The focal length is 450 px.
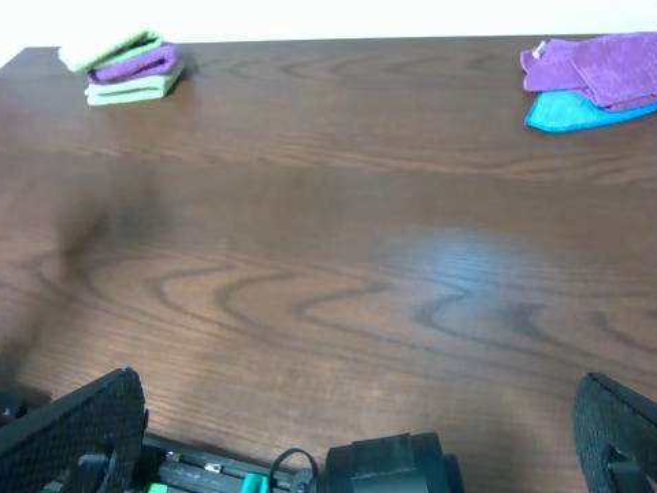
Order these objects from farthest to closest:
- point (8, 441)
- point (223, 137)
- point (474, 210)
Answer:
point (223, 137)
point (474, 210)
point (8, 441)

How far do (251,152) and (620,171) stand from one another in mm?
505

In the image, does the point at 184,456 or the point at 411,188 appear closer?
the point at 184,456

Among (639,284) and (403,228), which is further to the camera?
(403,228)

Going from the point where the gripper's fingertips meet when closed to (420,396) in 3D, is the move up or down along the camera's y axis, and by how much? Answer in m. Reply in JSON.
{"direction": "down", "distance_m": 0.107}

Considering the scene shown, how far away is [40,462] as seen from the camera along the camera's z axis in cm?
6.9

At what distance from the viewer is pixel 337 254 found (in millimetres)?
535

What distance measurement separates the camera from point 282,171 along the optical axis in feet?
2.108

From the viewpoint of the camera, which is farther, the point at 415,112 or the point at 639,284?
the point at 415,112

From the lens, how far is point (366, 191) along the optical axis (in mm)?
588

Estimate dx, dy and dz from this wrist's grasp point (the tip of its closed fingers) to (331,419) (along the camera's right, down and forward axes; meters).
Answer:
(-0.002, 0.129, 0.325)

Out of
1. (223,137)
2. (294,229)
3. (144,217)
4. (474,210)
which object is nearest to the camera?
(474,210)

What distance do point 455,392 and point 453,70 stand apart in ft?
1.732

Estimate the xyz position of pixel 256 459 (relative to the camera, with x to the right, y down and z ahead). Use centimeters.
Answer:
(-6.6, 19.6, 41.2)

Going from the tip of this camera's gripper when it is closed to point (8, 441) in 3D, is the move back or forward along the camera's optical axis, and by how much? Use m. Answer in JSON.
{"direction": "back", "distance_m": 0.030}

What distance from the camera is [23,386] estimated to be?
1.678 feet

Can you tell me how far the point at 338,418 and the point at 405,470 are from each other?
7.34 inches

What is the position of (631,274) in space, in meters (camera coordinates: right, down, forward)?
(0.315, 0.029, 0.442)

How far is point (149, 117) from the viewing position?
79.7 cm

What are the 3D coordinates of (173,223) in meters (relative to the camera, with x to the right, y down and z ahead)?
(-0.212, -0.031, 0.621)

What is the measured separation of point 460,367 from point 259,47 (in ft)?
2.403

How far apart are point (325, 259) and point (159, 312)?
0.205 meters

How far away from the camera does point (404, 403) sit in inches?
16.29

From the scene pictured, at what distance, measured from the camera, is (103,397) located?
84 mm

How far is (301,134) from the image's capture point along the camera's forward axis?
685mm

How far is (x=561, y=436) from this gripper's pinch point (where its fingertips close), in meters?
0.361

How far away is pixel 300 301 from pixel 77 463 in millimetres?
423
